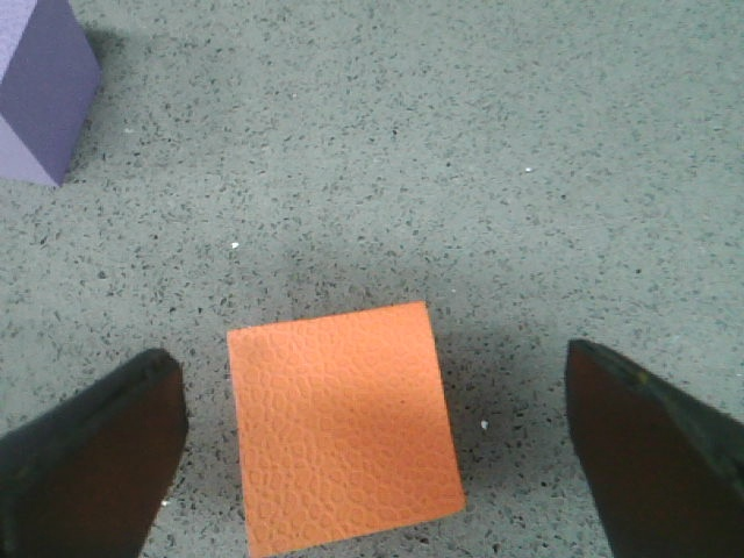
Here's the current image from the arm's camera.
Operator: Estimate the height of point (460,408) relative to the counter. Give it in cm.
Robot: 0.0
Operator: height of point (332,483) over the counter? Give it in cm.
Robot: 6.1
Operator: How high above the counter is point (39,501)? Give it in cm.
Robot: 15.0
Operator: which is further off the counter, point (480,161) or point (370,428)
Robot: point (370,428)
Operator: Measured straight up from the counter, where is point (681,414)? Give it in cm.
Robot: 15.2
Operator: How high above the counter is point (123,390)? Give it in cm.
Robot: 13.5
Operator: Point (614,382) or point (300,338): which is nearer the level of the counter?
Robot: point (300,338)
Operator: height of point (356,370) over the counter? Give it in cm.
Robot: 6.1
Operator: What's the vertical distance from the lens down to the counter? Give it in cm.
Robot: 22.6
